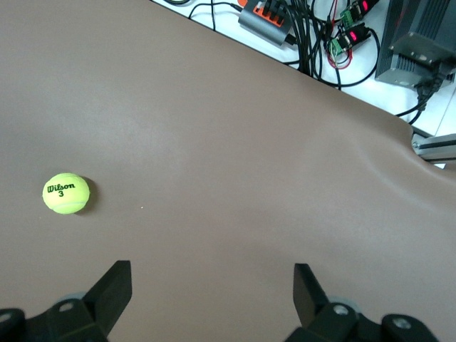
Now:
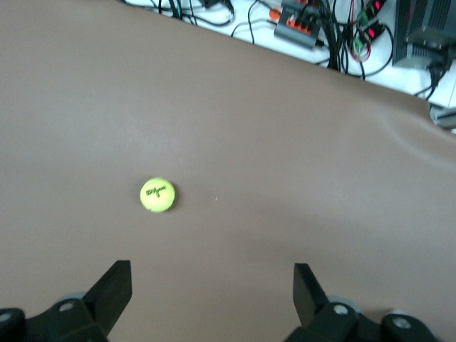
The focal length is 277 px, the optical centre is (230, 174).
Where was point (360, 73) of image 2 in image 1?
[335, 82]
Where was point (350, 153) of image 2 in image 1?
[312, 174]
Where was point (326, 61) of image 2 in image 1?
[297, 62]
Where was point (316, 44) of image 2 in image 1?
[286, 40]
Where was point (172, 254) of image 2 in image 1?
[79, 267]
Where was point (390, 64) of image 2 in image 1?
[373, 76]
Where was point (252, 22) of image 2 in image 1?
[215, 4]
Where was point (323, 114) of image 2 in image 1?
[284, 123]
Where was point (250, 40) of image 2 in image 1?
[210, 26]
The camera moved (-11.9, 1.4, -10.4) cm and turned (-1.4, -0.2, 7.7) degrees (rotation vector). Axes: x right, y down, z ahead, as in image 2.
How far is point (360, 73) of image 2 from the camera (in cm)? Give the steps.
Same point in image 1: (335, 82)
Lens distortion: small
Without the rotation = (335, 82) rotated by (1.4, 0.2, -7.7) degrees = (323, 61)
Disparity in x = 323 - 360 = -37 px
Pixels from centre = 323 - 230 = 93 px
Depth = (focal length * move right - pixels from centre * move ahead) / disparity = (277 * (-11.9) - 93 * (-10.4)) / (-37) = (-3296.3 - (-967.2)) / (-37) = -2329.1 / (-37) = 62.9 cm
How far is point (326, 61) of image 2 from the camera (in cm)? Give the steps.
Same point in image 1: (297, 62)
Lens distortion: small
Without the rotation = (297, 62) rotated by (1.4, 0.2, -7.7) degrees = (282, 46)
Disparity in x = 282 - 326 = -44 px
Pixels from centre = 282 - 230 = 52 px
Depth = (focal length * move right - pixels from centre * move ahead) / disparity = (277 * (-11.9) - 52 * (-10.4)) / (-44) = (-3296.3 - (-540.8)) / (-44) = -2755.5 / (-44) = 62.6 cm
